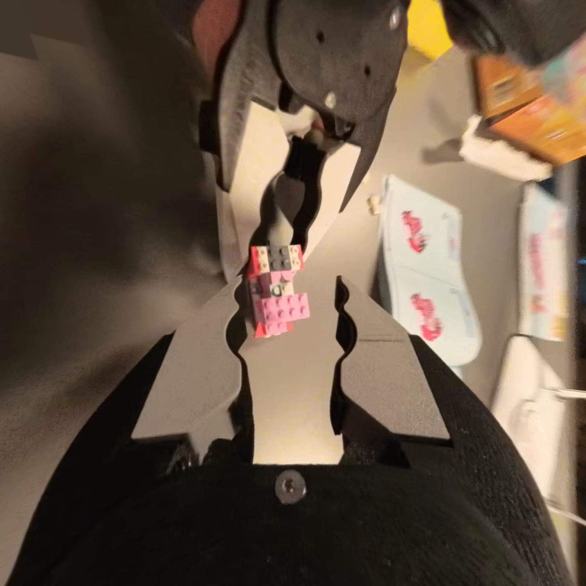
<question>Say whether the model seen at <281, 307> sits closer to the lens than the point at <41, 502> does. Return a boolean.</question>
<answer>False</answer>
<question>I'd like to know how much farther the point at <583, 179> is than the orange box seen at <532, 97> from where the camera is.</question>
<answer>Around 225.6 centimeters.</answer>
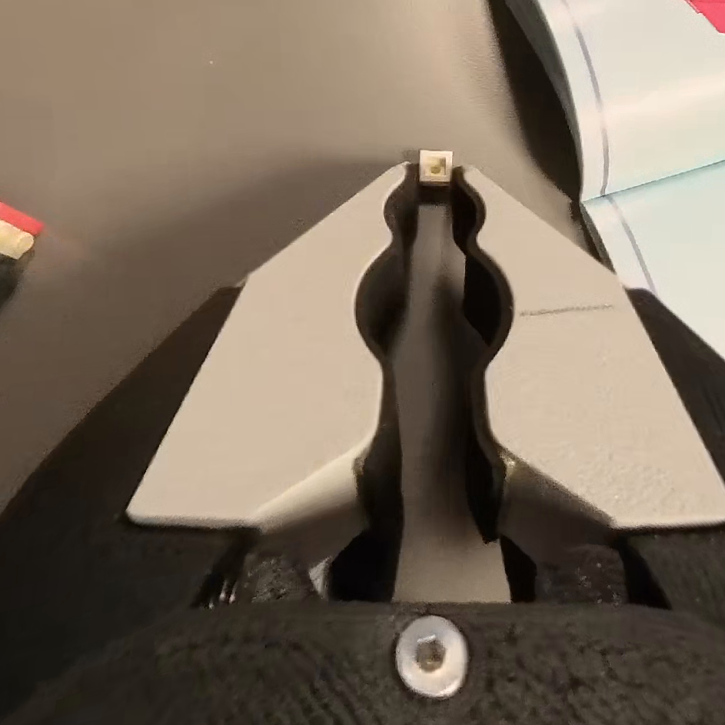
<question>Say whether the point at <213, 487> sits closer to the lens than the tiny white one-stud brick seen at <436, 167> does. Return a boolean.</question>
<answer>True</answer>
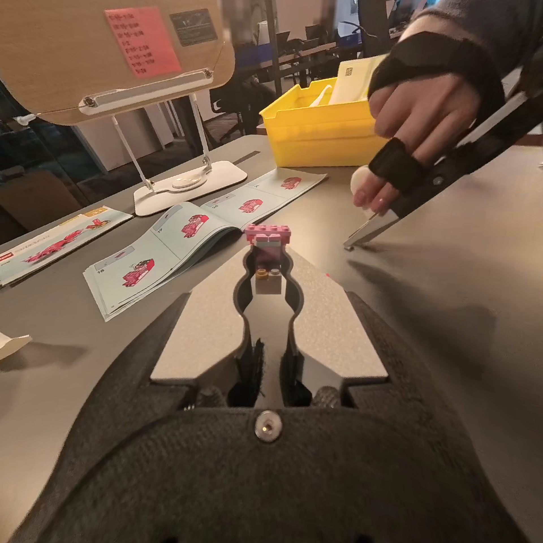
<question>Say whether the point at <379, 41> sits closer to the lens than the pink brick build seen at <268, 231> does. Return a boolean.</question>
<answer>False</answer>
